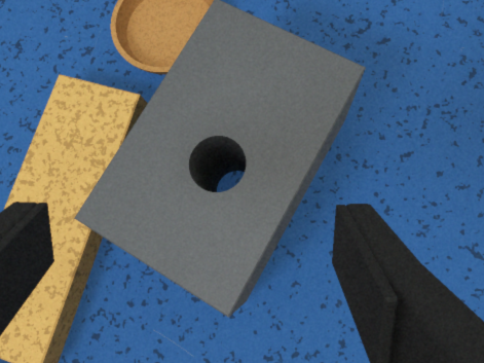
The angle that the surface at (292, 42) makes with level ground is 0 deg.
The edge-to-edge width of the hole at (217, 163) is 2.1 centimetres.
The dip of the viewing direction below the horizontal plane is 79 deg.
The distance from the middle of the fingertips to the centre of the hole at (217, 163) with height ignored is 2.8 centimetres.
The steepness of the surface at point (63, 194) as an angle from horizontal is 0 deg.
